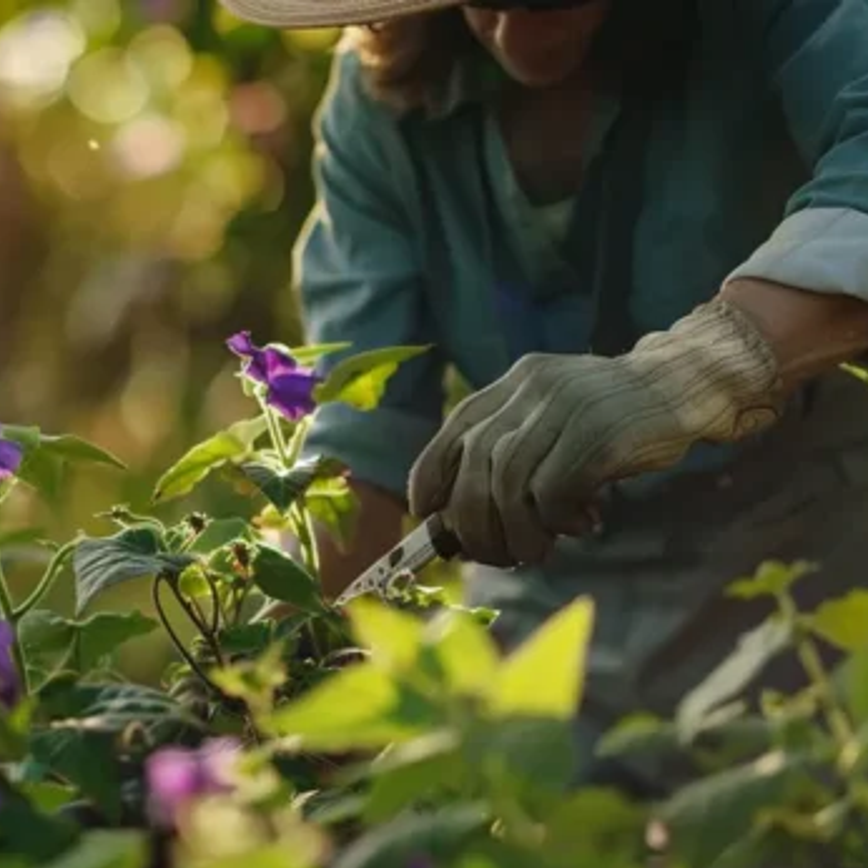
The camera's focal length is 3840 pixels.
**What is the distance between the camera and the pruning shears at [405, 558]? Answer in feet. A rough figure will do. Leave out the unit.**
8

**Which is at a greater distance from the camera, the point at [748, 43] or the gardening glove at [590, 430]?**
point at [748, 43]

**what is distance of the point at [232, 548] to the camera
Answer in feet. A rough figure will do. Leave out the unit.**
7

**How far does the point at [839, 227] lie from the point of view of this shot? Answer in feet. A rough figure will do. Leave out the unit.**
8

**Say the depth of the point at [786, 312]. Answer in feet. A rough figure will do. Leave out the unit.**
8

